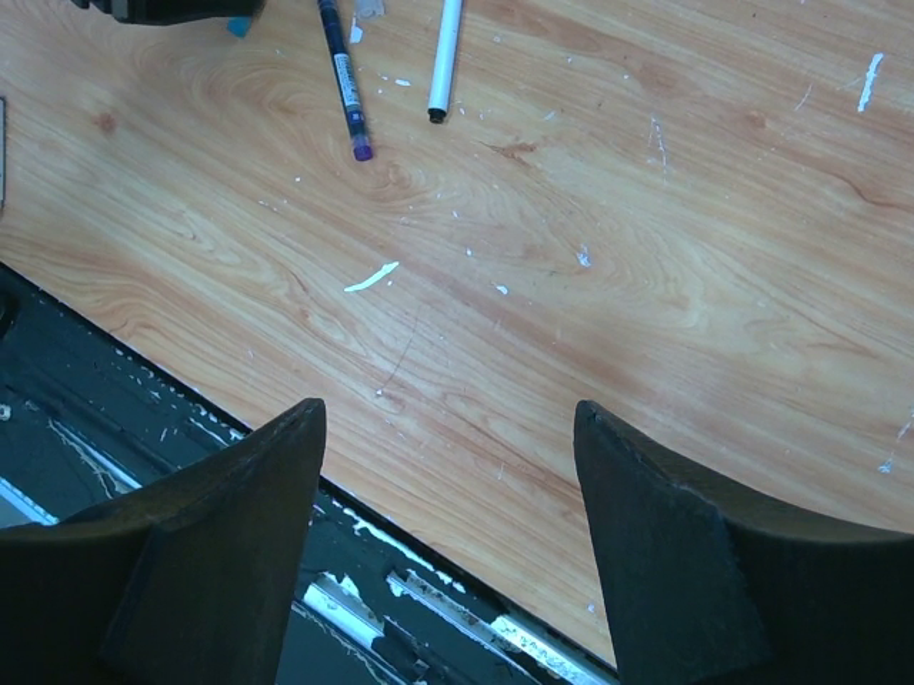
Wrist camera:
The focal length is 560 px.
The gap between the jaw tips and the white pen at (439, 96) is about 19.8 cm.
